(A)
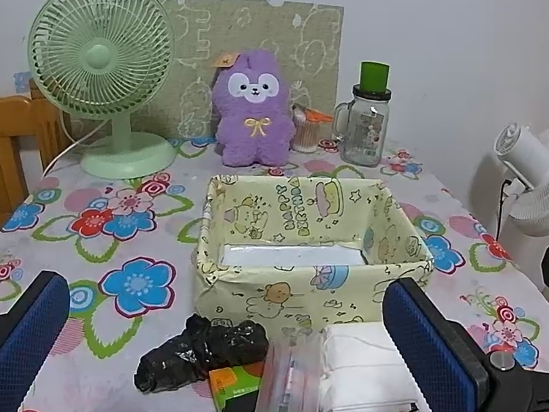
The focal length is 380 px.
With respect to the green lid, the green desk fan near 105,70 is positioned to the left in the frame.
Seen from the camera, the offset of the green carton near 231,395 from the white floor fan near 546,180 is 743 mm left, 139 mm down and 394 mm back.
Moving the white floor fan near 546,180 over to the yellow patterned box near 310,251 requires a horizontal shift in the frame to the left.
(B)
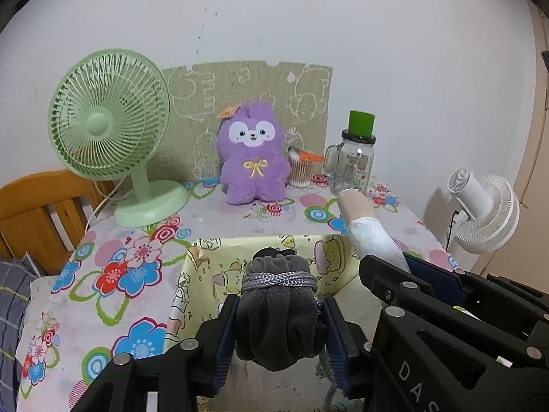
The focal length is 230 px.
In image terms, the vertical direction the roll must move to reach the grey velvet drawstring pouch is down.
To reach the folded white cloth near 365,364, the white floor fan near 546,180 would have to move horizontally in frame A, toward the left.
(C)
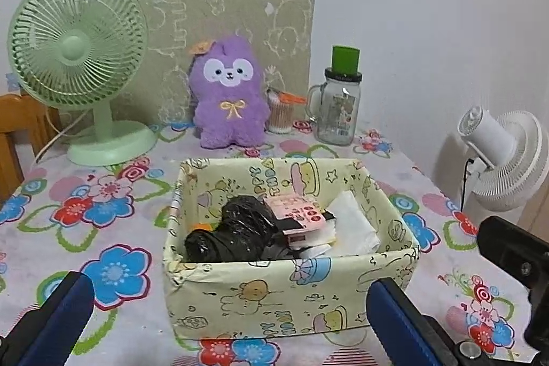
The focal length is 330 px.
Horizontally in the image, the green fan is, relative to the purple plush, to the left.
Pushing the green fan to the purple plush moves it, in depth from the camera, farther
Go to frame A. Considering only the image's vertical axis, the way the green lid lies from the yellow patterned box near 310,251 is up.
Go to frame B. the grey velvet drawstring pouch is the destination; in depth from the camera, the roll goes closer
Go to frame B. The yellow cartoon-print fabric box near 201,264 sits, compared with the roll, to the left in the photo.
